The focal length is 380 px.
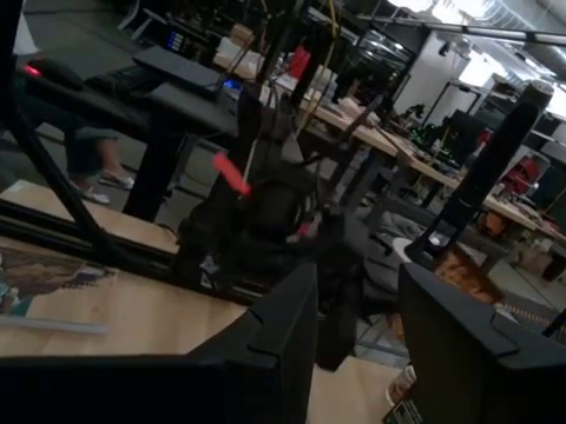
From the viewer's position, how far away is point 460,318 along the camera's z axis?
0.068 m

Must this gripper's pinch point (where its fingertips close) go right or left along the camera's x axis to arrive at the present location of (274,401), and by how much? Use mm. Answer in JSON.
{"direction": "left", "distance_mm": 23}

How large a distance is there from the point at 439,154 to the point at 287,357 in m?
3.630

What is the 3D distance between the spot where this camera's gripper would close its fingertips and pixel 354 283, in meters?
0.303

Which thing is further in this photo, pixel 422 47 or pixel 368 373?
pixel 422 47

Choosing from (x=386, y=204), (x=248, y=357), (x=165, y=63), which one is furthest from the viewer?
(x=386, y=204)

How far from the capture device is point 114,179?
7.204ft

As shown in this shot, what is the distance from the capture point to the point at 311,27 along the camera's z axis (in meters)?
1.298

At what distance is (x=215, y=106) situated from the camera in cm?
119.6

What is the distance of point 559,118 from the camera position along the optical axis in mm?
4856

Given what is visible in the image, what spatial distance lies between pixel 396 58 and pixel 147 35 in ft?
10.519

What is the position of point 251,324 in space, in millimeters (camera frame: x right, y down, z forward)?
(-5, 20, 69)

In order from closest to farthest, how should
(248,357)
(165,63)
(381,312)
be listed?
(248,357), (381,312), (165,63)

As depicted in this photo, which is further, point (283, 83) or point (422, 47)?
point (422, 47)

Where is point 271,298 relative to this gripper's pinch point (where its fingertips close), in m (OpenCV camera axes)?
(-0.024, -0.001, -0.028)

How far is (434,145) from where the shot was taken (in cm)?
369.5

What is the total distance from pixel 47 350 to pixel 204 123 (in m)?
0.668

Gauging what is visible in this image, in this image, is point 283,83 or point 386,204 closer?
point 283,83

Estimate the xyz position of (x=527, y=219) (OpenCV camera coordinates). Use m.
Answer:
(1.947, 0.061, 2.846)

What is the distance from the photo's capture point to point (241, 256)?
1.346 ft

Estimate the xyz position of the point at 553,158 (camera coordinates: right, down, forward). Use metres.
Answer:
(3.767, -0.750, 4.936)

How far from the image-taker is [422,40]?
16.919ft

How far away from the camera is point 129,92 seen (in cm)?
112.2

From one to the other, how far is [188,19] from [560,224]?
16.899ft

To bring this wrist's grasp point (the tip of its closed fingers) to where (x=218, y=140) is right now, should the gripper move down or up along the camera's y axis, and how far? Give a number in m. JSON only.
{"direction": "up", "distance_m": 0.214}

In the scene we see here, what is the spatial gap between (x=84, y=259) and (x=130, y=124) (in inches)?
18.86

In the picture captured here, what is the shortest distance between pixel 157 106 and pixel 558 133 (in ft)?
18.825
